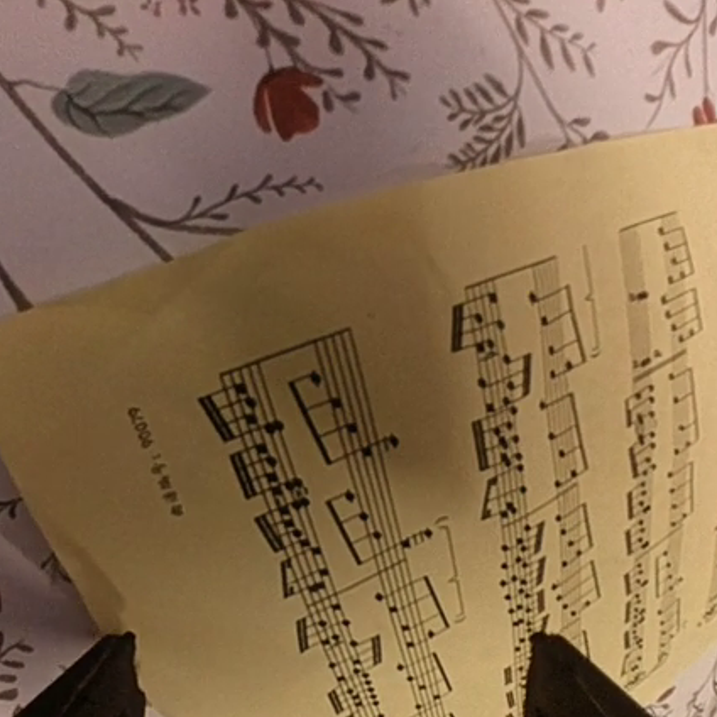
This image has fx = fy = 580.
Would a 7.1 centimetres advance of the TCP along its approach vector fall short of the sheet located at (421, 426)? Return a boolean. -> False
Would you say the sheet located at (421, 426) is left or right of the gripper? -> Right.
